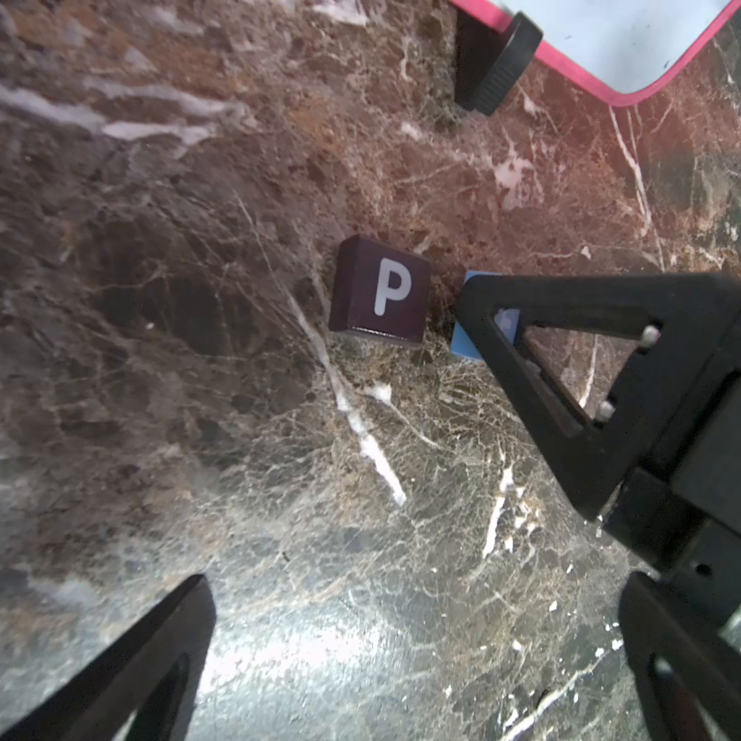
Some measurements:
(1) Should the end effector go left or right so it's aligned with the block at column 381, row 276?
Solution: Left
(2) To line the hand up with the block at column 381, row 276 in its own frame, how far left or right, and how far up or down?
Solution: Left: 1.1 centimeters, up: 5.0 centimeters
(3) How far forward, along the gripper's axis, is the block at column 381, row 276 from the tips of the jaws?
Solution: 7.0 centimeters
